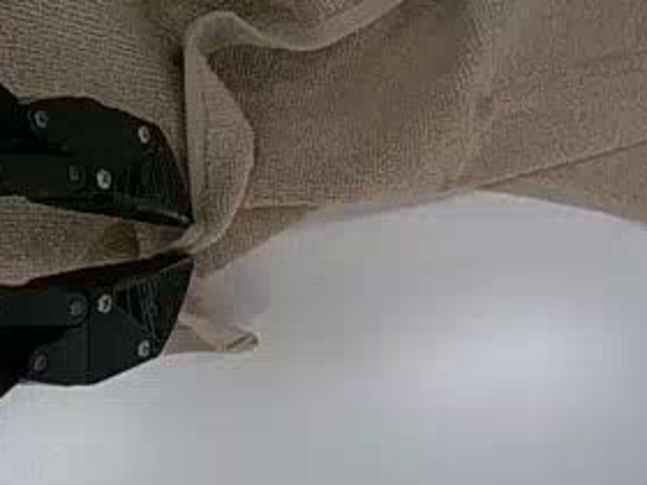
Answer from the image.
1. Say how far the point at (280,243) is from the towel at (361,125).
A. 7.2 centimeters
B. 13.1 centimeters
A.
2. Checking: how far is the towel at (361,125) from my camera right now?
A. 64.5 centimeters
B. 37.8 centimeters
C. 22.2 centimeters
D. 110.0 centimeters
C.
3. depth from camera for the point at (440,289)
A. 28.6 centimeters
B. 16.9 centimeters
A.
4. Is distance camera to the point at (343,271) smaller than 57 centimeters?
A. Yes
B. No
A.
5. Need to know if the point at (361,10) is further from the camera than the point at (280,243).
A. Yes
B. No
B.
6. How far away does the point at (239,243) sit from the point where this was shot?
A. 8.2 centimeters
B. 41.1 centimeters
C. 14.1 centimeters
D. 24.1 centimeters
D.
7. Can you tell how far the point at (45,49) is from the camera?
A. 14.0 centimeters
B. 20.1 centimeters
B.
